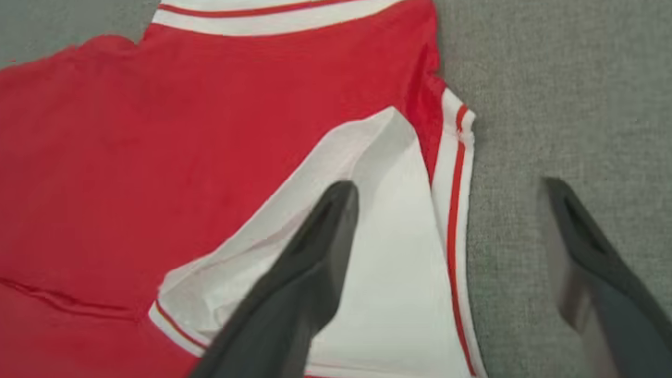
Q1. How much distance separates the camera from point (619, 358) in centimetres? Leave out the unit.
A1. 6.0

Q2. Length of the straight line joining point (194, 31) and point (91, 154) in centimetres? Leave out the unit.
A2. 9.1

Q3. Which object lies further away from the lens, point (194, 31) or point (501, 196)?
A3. point (194, 31)

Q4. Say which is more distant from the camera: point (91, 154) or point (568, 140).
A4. point (91, 154)

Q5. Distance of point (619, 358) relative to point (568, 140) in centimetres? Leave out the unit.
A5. 13.1

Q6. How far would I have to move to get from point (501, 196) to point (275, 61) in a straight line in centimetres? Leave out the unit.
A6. 13.5

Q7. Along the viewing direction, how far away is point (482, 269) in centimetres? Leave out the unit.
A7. 17.9

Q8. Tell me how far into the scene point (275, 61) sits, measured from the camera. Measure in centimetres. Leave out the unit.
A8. 24.1

